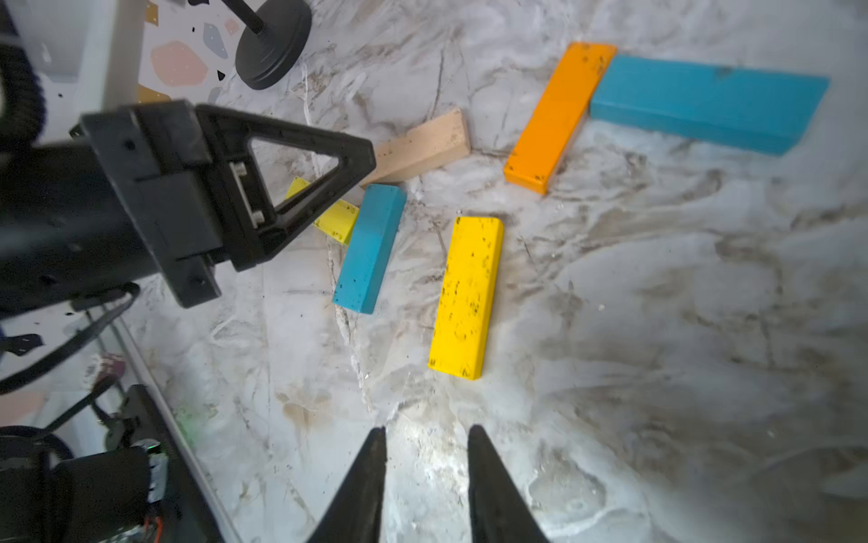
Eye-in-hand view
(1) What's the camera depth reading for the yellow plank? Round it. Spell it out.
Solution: eighteen centimetres
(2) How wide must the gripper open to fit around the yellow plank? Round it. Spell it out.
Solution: three centimetres
